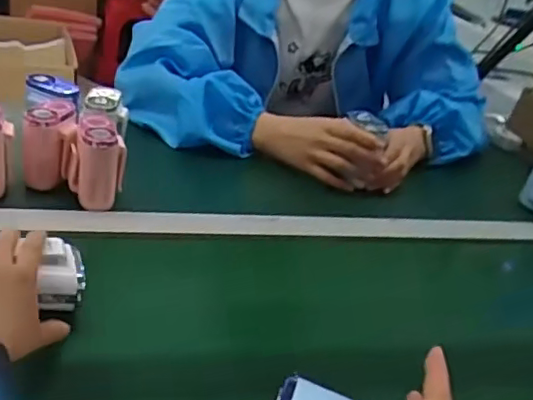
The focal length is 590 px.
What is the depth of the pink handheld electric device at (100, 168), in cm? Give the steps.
Opposite edges: (102, 115), (91, 210)
True span ≈ 10.1 cm
Span in pixels = √((102 − 91)² + (210 − 115)²) = 96 px
Distance = focal length × true span / span in pixels = 590 × 10.1 / 96 = 62.1 cm
